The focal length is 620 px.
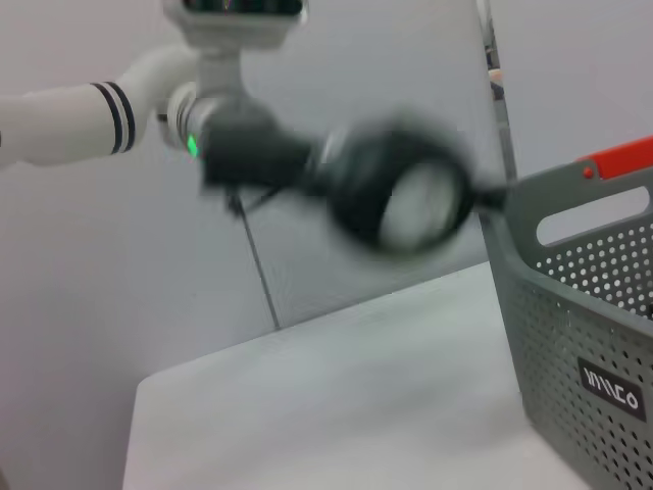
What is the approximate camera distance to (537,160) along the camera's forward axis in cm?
86.8

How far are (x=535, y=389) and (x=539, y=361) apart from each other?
0.125ft

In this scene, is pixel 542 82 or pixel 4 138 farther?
pixel 542 82

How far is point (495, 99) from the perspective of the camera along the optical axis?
0.88 metres

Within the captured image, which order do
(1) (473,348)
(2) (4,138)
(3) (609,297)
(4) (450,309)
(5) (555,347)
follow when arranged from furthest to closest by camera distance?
1. (4) (450,309)
2. (1) (473,348)
3. (3) (609,297)
4. (2) (4,138)
5. (5) (555,347)

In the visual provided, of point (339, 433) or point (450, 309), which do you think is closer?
point (339, 433)

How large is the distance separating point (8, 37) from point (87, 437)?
1.724ft

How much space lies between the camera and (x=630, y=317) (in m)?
0.32

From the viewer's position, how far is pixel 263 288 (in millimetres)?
869

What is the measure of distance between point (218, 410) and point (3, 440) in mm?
349

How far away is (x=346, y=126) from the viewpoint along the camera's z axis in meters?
0.84

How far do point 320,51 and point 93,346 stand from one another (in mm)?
495

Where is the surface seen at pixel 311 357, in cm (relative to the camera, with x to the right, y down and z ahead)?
(-2.6, 13.5, 75.4)

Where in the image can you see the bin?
[571,336]

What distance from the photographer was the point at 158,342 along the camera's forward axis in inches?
33.52

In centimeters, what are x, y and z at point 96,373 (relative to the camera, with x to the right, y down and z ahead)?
(-31.9, 17.0, 84.0)

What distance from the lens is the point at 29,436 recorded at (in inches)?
33.00

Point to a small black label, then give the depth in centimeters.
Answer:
(611, 386), 35.7 centimeters

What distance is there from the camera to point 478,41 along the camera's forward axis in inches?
33.70
